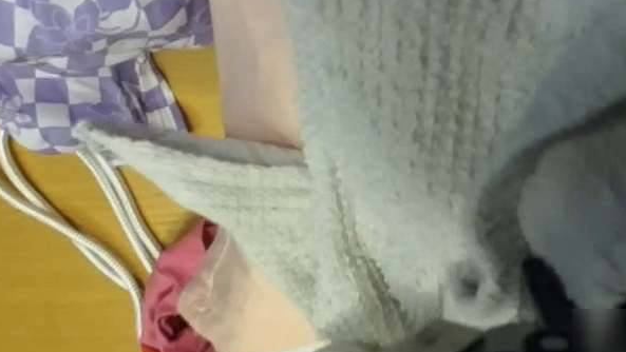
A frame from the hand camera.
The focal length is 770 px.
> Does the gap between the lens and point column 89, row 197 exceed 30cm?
Yes
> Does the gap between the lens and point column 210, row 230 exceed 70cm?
No
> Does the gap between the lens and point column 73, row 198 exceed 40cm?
Yes
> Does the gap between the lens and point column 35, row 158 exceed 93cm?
No
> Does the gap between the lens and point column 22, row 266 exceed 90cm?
No
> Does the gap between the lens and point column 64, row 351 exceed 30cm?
Yes
